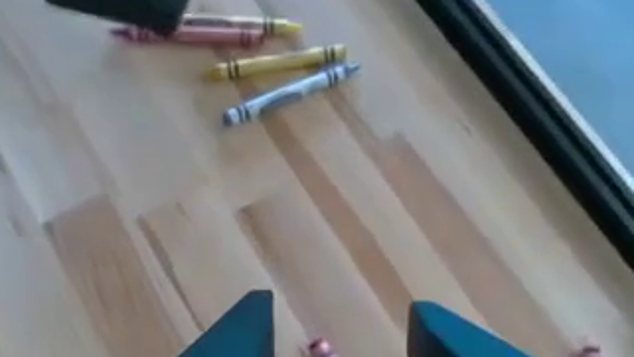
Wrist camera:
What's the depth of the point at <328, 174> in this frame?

37.2 cm

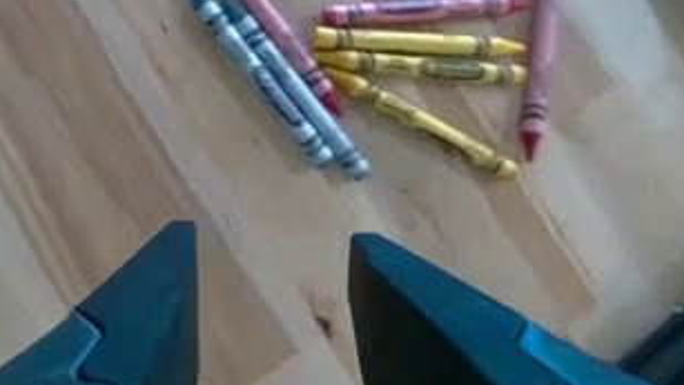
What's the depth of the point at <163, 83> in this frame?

27.4 cm

